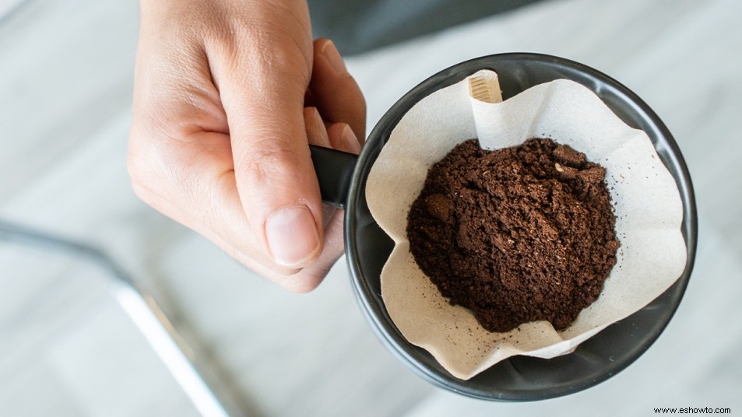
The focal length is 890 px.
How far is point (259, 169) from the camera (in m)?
0.303
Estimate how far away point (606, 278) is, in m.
0.295
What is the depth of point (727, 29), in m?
0.407
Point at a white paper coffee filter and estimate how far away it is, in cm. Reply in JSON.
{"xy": [508, 129], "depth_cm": 29.8}
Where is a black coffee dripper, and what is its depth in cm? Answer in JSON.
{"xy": [380, 247], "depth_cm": 29.3}
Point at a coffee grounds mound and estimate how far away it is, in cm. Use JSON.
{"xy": [515, 232], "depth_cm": 28.6}
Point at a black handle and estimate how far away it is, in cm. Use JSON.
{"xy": [333, 173], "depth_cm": 29.7}
